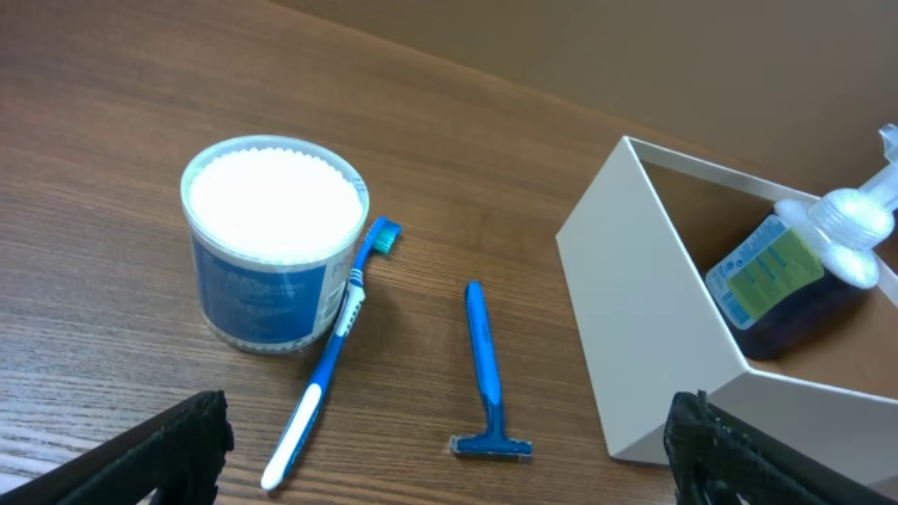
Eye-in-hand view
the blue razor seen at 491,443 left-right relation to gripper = right
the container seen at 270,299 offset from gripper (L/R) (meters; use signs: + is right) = -0.079
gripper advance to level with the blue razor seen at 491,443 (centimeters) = 9.6
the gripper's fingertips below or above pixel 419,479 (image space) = above
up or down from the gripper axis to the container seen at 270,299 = down
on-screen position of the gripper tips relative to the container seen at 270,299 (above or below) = below
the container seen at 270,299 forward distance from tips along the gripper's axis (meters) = 0.100
